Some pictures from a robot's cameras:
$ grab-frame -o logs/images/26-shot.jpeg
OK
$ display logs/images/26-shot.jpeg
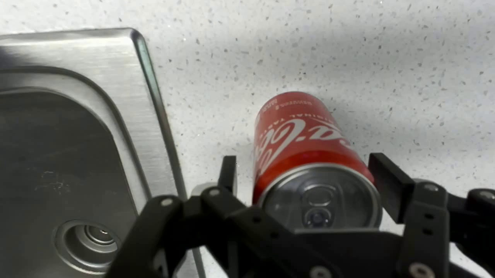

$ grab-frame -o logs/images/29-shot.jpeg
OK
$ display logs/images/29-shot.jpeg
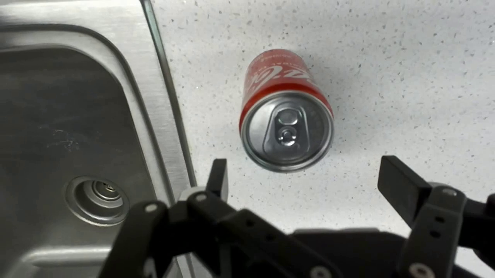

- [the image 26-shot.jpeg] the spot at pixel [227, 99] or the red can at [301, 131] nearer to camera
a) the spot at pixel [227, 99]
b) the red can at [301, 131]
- b)
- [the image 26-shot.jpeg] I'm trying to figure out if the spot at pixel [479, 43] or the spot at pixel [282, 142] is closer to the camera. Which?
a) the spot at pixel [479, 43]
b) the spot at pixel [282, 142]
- b)
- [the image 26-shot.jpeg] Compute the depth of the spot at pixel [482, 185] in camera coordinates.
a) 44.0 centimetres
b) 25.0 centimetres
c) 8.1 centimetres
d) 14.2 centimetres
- b)
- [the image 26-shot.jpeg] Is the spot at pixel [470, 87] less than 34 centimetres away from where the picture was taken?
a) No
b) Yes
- b)
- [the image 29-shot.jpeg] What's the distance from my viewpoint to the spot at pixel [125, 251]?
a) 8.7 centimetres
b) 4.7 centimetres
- a)
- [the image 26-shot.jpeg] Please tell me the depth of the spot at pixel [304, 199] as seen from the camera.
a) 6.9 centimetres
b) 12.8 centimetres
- b)
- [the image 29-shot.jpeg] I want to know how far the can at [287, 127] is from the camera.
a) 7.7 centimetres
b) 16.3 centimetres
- b)
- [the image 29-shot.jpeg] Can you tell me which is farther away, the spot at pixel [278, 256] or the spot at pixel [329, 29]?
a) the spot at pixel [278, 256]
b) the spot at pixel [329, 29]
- b)
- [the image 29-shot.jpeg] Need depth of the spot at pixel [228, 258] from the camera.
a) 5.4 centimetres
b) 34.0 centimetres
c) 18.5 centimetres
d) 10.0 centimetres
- d)
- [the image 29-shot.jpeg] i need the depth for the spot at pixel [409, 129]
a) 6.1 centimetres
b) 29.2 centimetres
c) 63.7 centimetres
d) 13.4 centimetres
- b)
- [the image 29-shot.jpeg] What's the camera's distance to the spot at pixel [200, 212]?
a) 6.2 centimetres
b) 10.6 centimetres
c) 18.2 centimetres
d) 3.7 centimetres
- b)
